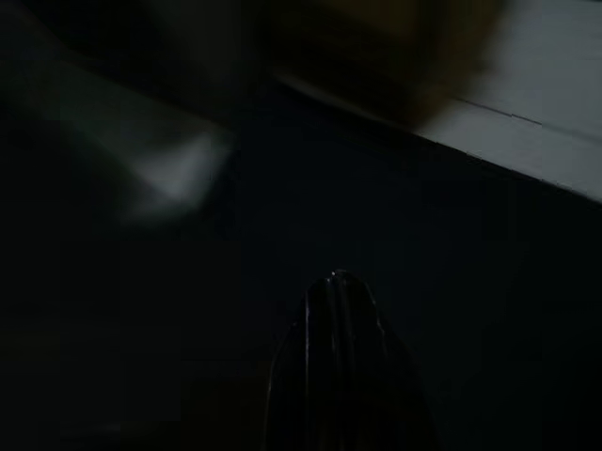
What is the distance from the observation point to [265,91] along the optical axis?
1004 millimetres

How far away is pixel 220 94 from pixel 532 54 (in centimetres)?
70.5

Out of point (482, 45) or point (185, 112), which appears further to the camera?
point (185, 112)

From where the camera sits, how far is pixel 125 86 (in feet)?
2.892

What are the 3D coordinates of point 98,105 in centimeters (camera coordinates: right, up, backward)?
(-45.7, 25.4, -84.1)

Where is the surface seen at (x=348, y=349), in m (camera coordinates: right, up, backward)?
(0.010, -0.027, -0.077)

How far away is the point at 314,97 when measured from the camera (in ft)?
3.108

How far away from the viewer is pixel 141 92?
0.898 metres

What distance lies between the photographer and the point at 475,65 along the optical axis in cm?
80.5

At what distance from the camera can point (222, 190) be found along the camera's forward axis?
91.7cm

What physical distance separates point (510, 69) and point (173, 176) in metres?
0.829

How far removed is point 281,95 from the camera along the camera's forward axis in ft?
3.276

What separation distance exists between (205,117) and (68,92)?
0.976 ft

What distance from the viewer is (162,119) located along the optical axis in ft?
3.068

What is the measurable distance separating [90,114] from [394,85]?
2.176 ft

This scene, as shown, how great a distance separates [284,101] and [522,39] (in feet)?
1.851

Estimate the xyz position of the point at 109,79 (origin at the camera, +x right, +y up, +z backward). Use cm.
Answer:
(-44.3, 32.2, -86.4)

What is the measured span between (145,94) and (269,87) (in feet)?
1.028

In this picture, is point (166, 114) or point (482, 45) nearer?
point (482, 45)

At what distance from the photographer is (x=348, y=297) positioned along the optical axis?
0.093 m
